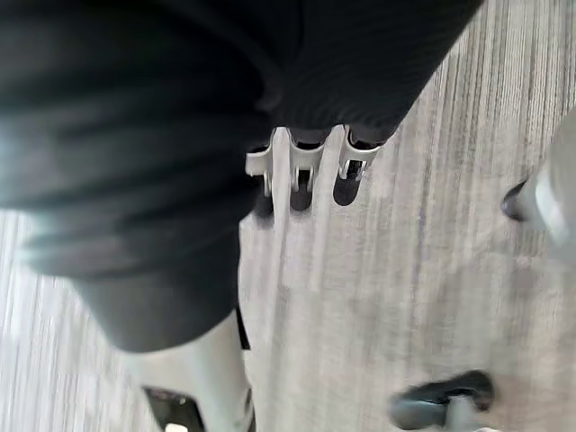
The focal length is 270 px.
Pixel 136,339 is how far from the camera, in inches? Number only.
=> 2.5
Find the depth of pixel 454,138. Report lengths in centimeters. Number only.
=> 49.7
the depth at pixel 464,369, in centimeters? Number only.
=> 47.2
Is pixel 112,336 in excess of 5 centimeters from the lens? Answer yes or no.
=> Yes
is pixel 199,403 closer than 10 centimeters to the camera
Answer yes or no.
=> Yes
